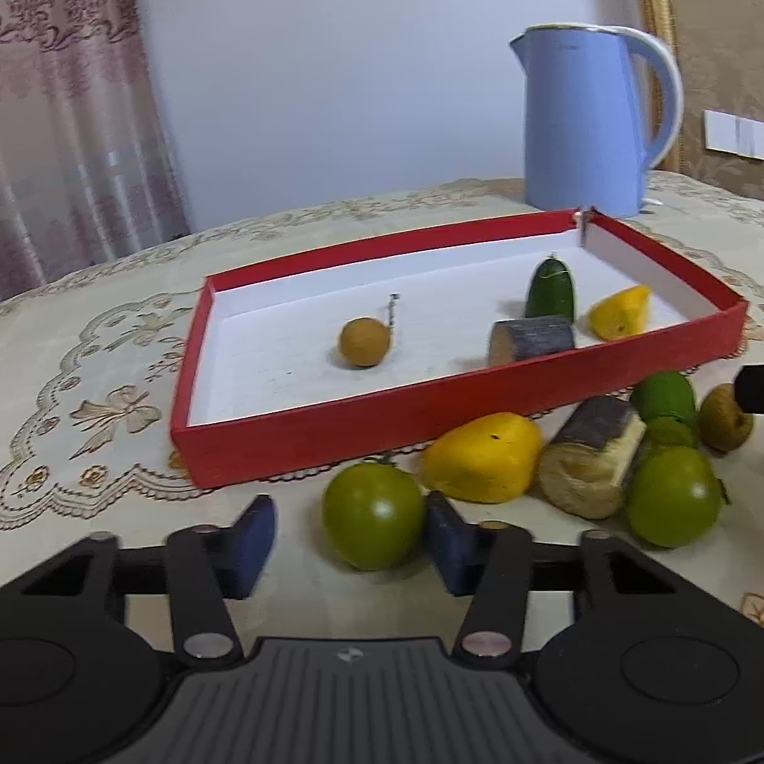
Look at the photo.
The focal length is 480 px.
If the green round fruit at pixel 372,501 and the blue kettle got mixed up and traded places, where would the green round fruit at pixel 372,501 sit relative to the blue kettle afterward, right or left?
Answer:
right
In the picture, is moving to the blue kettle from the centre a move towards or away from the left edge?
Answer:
away from
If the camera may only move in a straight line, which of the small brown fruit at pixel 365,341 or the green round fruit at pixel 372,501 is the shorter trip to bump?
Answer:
the green round fruit
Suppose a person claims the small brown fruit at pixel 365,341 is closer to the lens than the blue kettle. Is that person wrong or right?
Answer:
right
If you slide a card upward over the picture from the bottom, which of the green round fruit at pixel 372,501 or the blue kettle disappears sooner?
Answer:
the green round fruit
